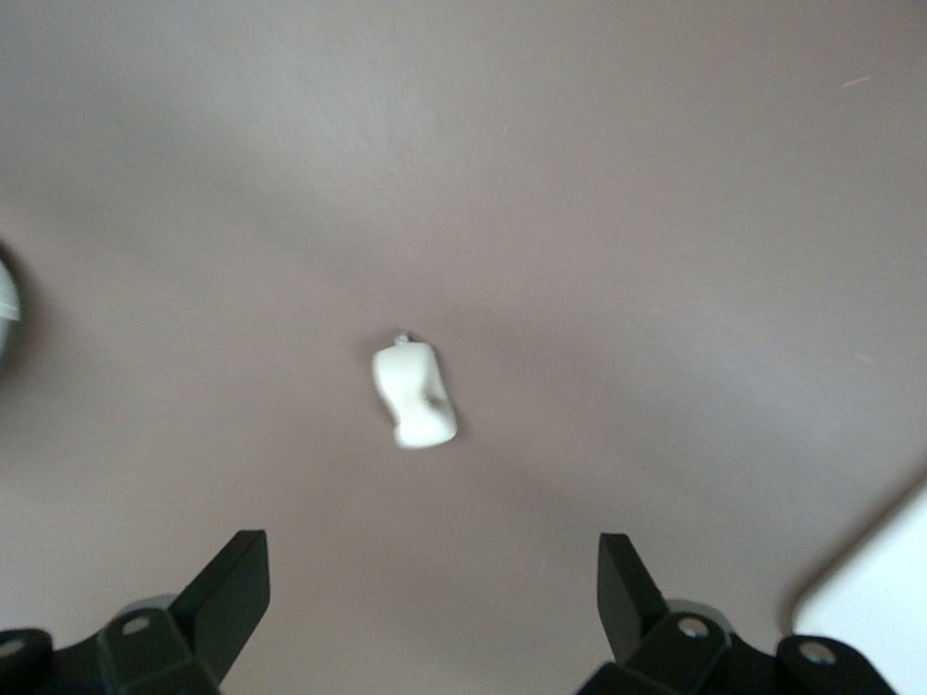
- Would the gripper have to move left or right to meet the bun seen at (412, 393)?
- Confirmed: left.
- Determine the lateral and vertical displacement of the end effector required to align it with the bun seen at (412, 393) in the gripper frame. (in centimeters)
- It's 2.3cm left and 2.4cm up.
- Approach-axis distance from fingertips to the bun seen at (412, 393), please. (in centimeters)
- Still 17.5cm.
